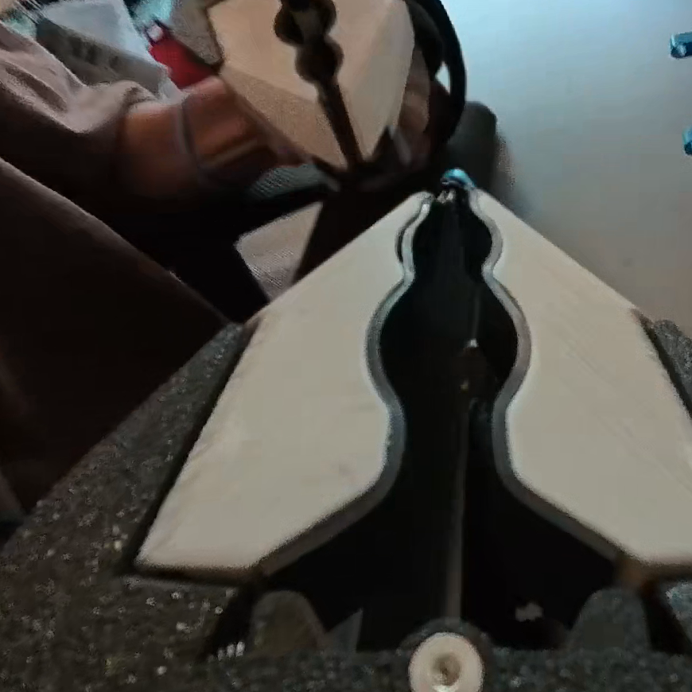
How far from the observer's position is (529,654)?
0.055 metres

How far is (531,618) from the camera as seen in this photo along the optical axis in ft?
0.607

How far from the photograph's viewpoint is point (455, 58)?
0.284 meters

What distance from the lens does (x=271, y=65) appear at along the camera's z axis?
18.4 cm

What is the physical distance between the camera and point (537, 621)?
0.602 feet
